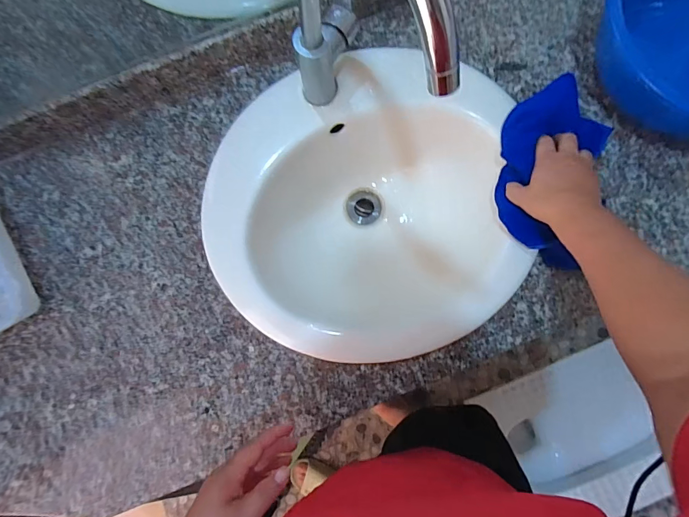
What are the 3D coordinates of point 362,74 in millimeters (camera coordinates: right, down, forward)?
(25, -263, 550)

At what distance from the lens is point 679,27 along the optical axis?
0.57m

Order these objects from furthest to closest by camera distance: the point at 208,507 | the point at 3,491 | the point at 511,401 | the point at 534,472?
the point at 534,472
the point at 511,401
the point at 3,491
the point at 208,507

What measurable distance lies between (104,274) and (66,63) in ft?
1.10

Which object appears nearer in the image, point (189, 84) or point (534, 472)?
point (189, 84)

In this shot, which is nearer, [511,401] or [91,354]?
[91,354]

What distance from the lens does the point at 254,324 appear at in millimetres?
522

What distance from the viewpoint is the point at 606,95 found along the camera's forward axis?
54.9cm

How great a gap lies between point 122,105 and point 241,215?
0.780 feet

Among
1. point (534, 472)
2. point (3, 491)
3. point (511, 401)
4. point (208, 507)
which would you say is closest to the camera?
point (208, 507)

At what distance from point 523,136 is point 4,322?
725mm

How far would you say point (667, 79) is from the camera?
0.59 meters

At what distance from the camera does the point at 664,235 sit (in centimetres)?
52.6

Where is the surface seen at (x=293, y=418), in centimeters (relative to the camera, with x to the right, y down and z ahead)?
(-6.7, 21.1, 50.7)

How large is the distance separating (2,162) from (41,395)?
0.34 meters

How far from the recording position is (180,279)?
536 millimetres

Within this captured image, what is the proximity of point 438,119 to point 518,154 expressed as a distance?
0.14 meters

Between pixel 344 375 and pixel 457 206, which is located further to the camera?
pixel 457 206

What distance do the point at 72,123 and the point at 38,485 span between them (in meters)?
0.49

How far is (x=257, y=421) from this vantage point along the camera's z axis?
20.04 inches

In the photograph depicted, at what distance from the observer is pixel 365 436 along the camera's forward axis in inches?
46.12

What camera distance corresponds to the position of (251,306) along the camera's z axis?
52.5cm

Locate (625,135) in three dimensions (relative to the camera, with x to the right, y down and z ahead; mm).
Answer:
(396, -174, 544)
